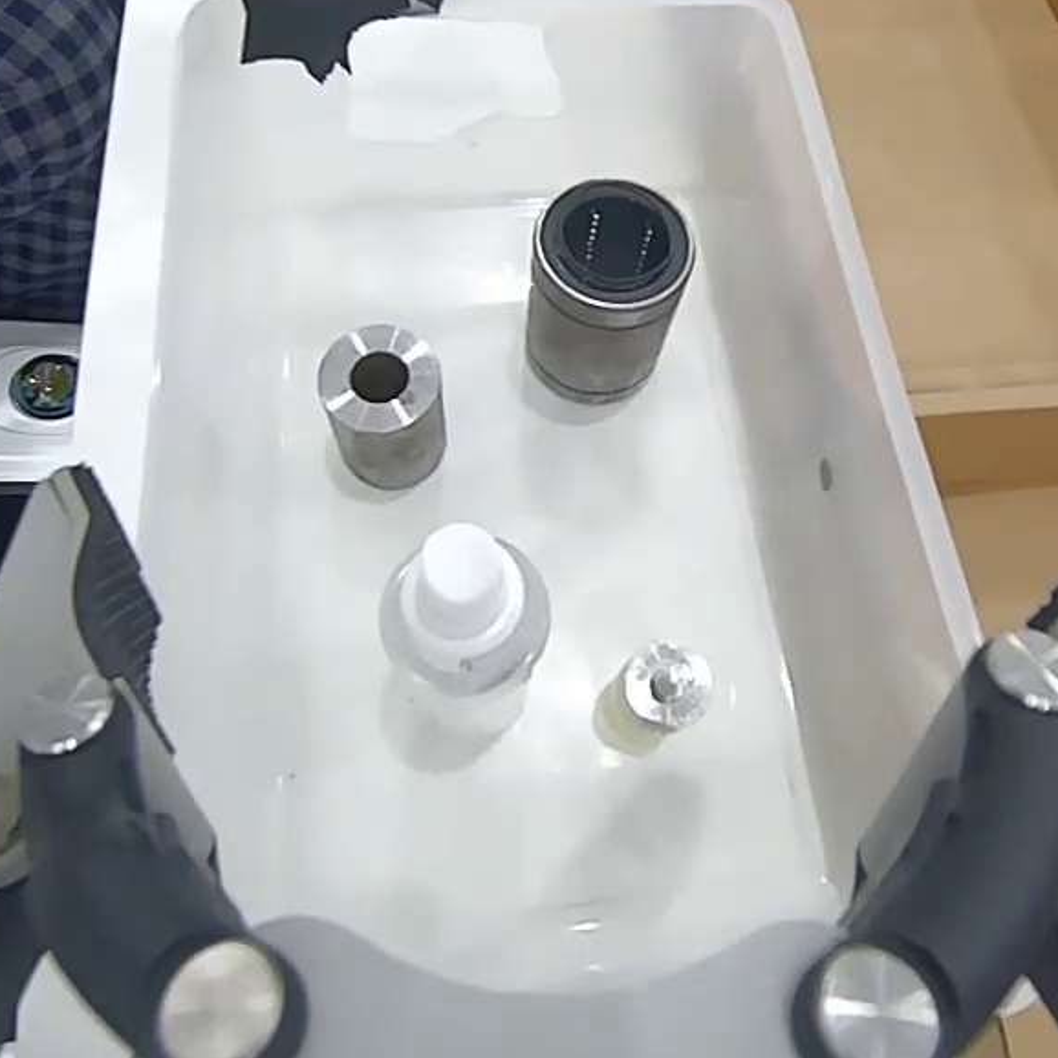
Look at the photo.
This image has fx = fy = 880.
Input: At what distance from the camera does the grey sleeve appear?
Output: 270 mm
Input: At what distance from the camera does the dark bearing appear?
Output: 271 mm
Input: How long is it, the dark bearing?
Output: 81 mm
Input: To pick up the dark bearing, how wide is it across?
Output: 47 mm
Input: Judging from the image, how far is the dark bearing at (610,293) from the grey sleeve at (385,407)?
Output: 77 mm
